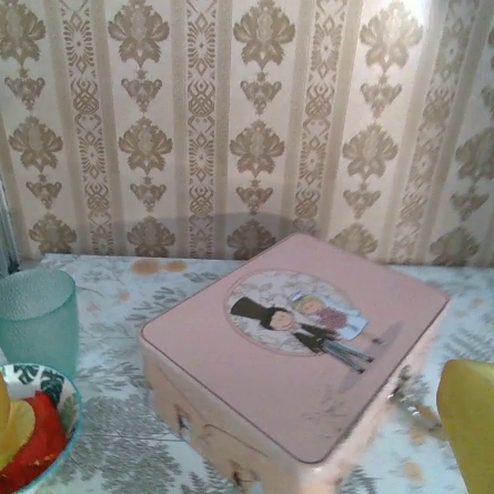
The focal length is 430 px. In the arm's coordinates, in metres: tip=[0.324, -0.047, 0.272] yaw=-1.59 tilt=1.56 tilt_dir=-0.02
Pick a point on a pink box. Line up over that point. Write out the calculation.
Pink box: pixel (299, 350)
Going straight down, the gripper lands: below the picture
Offset right in the picture ~ 0.067 m
Offset up in the picture ~ 0.194 m
Picture right, in the arm's axes = (cos(yaw), sin(yaw)) = (cos(-1.59), sin(-1.59)) = (-0.019, -1.000)
Picture up, in the arm's axes = (-sin(yaw), cos(yaw)) = (1.000, -0.019)
Move = offset right * picture right + offset up * picture up = 0.067 * (-0.019, -1.000) + 0.194 * (1.000, -0.019) = (0.193, -0.071) m
New position = tip + move = (0.324, -0.047) + (0.193, -0.071) = (0.517, -0.118) m
Distance to move = sqrt(0.193**2 + (-0.071)**2) = 0.206 m
Lined up already (within 0.02 m)? 0.206 >= 0.02, so no
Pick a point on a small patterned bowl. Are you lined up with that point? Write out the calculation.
Small patterned bowl: pixel (66, 389)
Going straight down, the gripper lands: below the picture
Offset right in the picture ~ -0.119 m
Offset up in the picture ~ 0.185 m
Picture right, in the arm's axes = (cos(yaw), sin(yaw)) = (cos(-1.59), sin(-1.59)) = (-0.019, -1.000)
Picture up, in the arm's axes = (-sin(yaw), cos(yaw)) = (1.000, -0.019)
Move = offset right * picture right + offset up * picture up = -0.119 * (-0.019, -1.000) + 0.185 * (1.000, -0.019) = (0.187, 0.115) m
New position = tip + move = (0.324, -0.047) + (0.187, 0.115) = (0.511, 0.068) m
Distance to move = sqrt(0.187**2 + 0.115**2) = 0.220 m
Lined up (within 0.02 m)? 0.220 >= 0.02, so no
